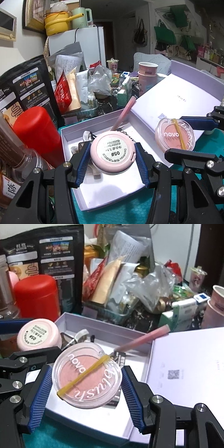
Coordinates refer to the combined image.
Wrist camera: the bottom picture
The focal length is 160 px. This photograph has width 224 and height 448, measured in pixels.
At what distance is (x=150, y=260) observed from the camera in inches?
21.73

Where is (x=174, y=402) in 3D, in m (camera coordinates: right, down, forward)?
(0.089, 0.092, 0.191)

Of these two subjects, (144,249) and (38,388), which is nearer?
(38,388)

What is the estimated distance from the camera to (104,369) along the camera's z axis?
117 millimetres

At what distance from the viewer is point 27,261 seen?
0.327 meters

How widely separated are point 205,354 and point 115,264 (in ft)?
1.127

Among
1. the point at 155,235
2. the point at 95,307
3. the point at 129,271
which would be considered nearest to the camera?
the point at 129,271

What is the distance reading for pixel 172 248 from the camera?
807 millimetres

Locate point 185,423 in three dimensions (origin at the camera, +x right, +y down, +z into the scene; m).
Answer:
(0.044, 0.049, 0.072)

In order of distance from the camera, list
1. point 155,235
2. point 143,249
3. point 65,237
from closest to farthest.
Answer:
point 65,237
point 143,249
point 155,235

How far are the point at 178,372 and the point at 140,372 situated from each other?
10.7 centimetres

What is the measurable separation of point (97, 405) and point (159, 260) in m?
0.995

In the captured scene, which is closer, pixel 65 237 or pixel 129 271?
pixel 65 237

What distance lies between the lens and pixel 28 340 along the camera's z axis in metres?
0.146

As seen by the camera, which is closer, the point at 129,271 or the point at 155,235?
the point at 129,271

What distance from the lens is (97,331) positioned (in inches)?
14.56

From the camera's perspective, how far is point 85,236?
511 millimetres

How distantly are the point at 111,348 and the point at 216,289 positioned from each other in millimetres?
306

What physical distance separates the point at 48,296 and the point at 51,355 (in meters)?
0.197

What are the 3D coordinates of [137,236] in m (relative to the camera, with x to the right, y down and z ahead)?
(0.107, -0.361, 0.490)

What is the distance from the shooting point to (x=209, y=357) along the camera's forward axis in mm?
224

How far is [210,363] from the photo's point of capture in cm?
21.6

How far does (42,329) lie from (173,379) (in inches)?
7.80
